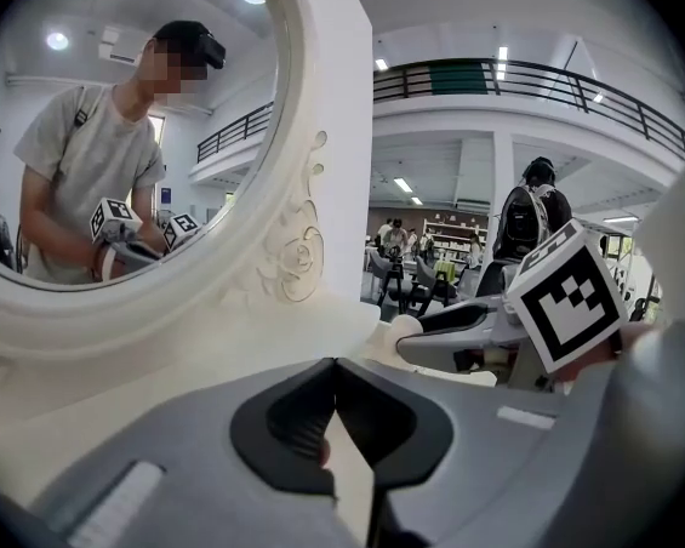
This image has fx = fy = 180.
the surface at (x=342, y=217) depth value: 16.9 in.
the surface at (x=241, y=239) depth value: 7.4 in.
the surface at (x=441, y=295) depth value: 68.0 in.
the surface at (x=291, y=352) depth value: 8.4 in.
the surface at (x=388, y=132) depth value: 81.6 in.
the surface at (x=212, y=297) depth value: 7.0 in.
